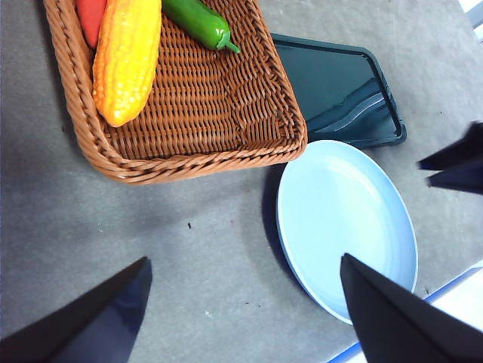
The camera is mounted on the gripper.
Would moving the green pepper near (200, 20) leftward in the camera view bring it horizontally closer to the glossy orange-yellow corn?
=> yes
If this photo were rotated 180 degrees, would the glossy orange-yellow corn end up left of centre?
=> no
